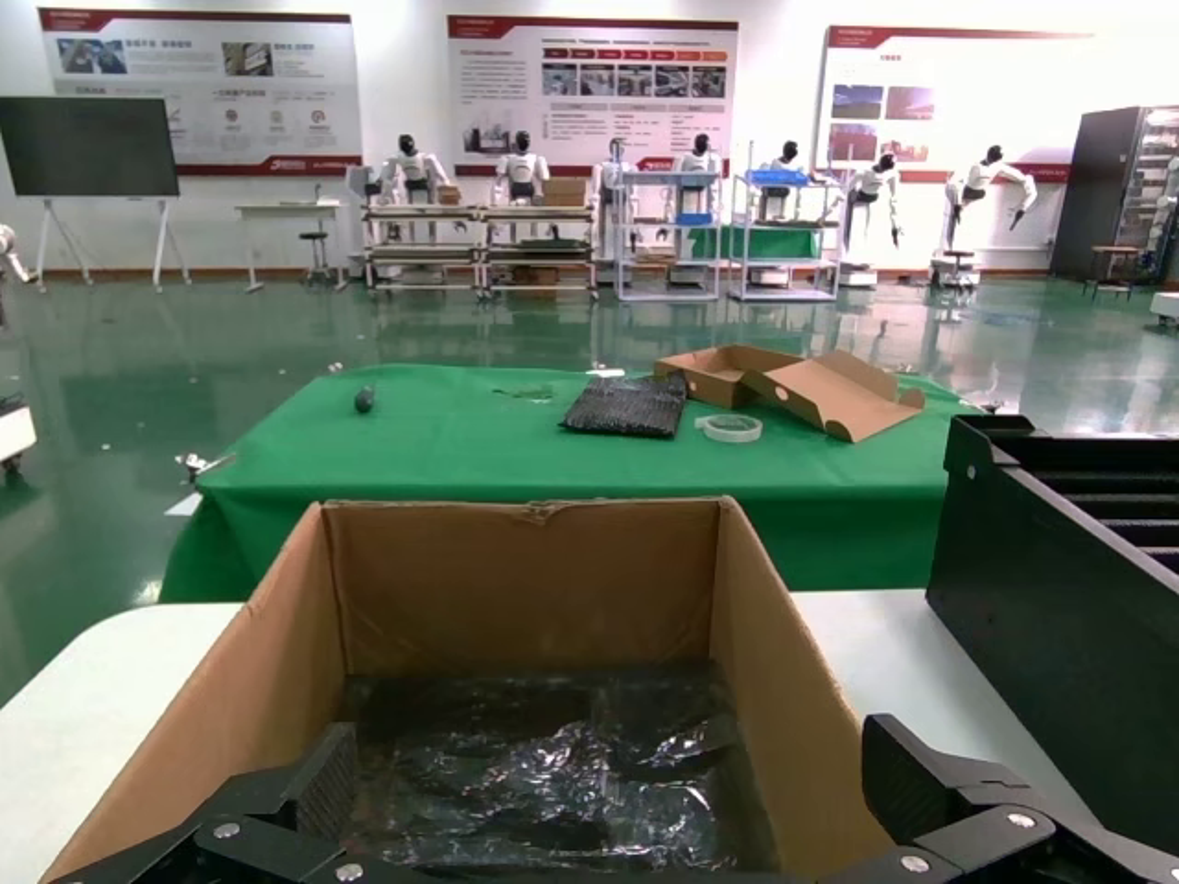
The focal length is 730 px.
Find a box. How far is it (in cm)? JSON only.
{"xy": [840, 395], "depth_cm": 117.5}
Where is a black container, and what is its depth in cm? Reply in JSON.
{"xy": [1054, 584], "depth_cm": 43.6}
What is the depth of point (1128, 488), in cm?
53.6
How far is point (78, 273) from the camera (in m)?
7.12
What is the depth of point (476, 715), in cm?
40.8
